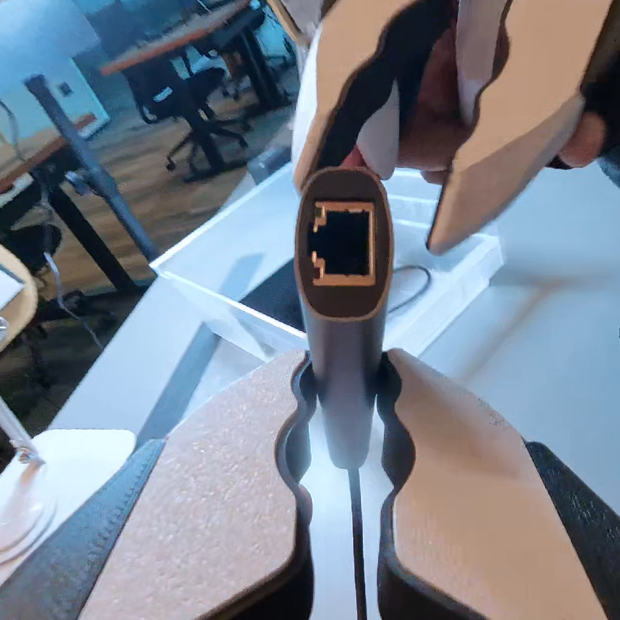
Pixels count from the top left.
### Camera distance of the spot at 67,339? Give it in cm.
~248.7 cm

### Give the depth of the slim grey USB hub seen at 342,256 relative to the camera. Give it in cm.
~9.1 cm

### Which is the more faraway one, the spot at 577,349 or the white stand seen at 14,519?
The white stand seen at 14,519

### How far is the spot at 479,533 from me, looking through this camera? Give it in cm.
~7.0 cm

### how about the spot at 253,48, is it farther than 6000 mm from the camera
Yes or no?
No

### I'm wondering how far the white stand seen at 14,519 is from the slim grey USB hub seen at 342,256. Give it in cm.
~52.6 cm

